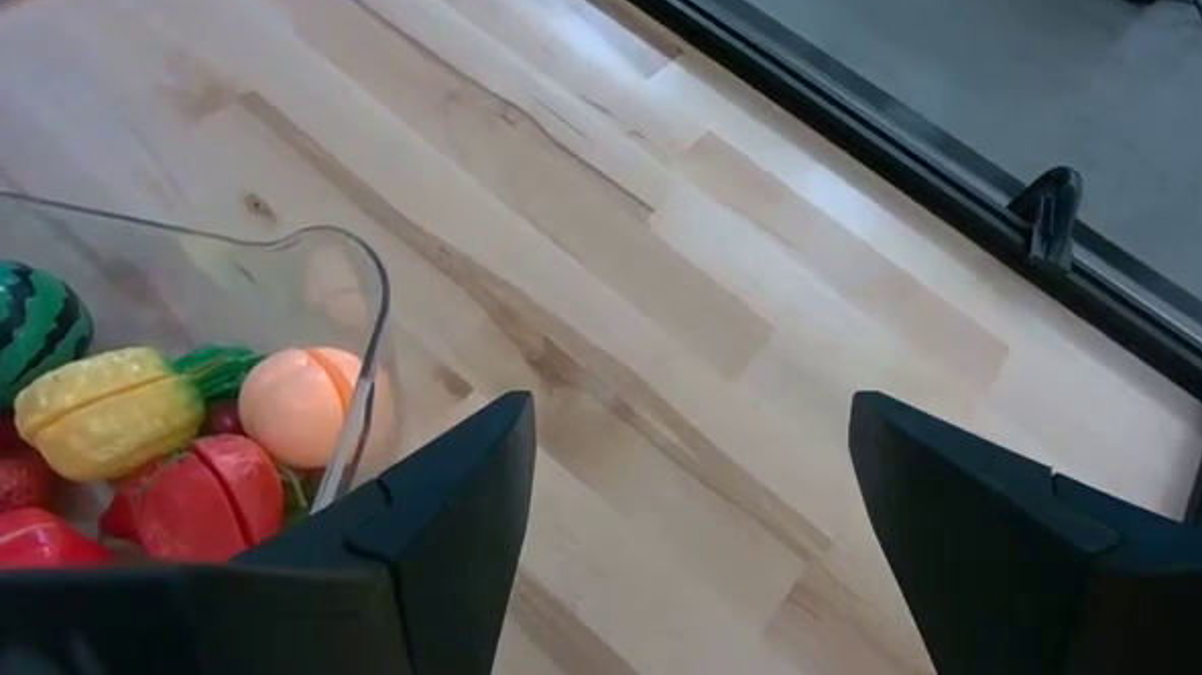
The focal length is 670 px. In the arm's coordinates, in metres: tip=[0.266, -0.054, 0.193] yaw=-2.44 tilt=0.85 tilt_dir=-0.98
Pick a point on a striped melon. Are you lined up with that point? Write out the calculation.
Striped melon: at (47, 328)
Where the gripper would land if it went straight down: (613, 566)
Error right in the picture: about -0.227 m
Error up in the picture: about 0.075 m
Picture right, in the arm's axes = (cos(yaw), sin(yaw)) = (cos(-2.44), sin(-2.44)) = (-0.764, -0.645)
Picture up, in the arm's axes = (-sin(yaw), cos(yaw)) = (0.645, -0.764)
Move = error right * picture right + error up * picture up = -0.227 * (-0.764, -0.645) + 0.075 * (0.645, -0.764) = (0.222, 0.089) m
Goal = tip + move = (0.266, -0.054) + (0.222, 0.089) = (0.488, 0.035) m
Distance to move = sqrt(0.222^2 + 0.089^2) = 0.239 m
Lined up (within 0.02 m)? 0.239 >= 0.02, so no
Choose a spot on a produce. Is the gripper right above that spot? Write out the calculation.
Produce: at (110, 409)
Where the gripper would land if it went straight down: (613, 566)
Error right in the picture: about -0.194 m
Error up in the picture: about 0.045 m
Picture right, in the arm's axes = (cos(yaw), sin(yaw)) = (cos(-2.44), sin(-2.44)) = (-0.764, -0.645)
Picture up, in the arm's axes = (-sin(yaw), cos(yaw)) = (0.645, -0.764)
Move = error right * picture right + error up * picture up = -0.194 * (-0.764, -0.645) + 0.045 * (0.645, -0.764) = (0.177, 0.091) m
Goal = tip + move = (0.266, -0.054) + (0.177, 0.091) = (0.443, 0.037) m
Distance to move = sqrt(0.177^2 + 0.091^2) = 0.199 m
Lined up (within 0.02 m)? 0.199 >= 0.02, so no
